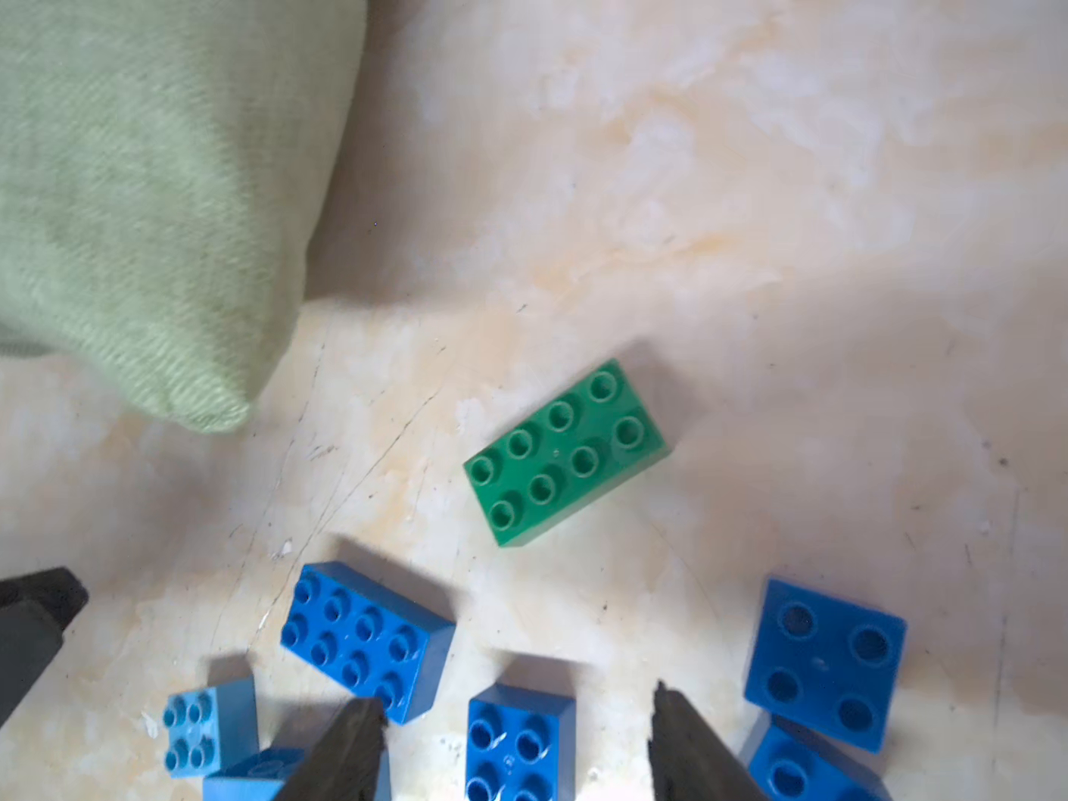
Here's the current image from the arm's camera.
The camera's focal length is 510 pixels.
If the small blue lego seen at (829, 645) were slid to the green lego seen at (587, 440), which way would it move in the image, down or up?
up
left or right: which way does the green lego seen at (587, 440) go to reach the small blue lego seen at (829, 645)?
right
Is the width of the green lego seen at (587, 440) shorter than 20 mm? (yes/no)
no
